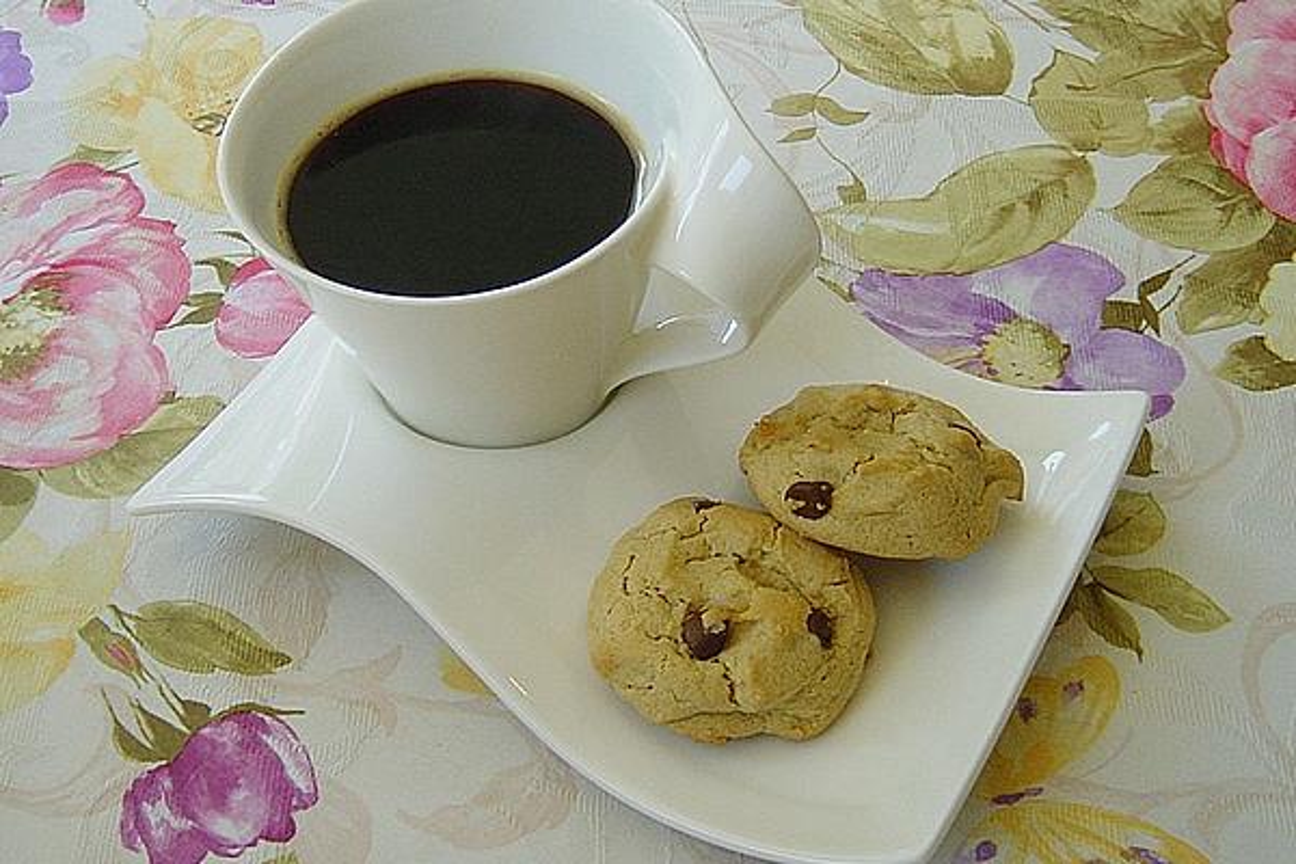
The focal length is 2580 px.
3D dist the cookie located at (729, 625) to the wavy white plate located at (614, 476) - 6.0 cm
distance from camera to the cup handle - 52.3 cm
the golden brown cookie located at (880, 471) depth value - 52.7 cm
the golden brown cookie located at (880, 471) to point (286, 696) straight line - 13.5 cm
the wavy white plate located at (614, 476) distance from viewpoint - 56.5 cm
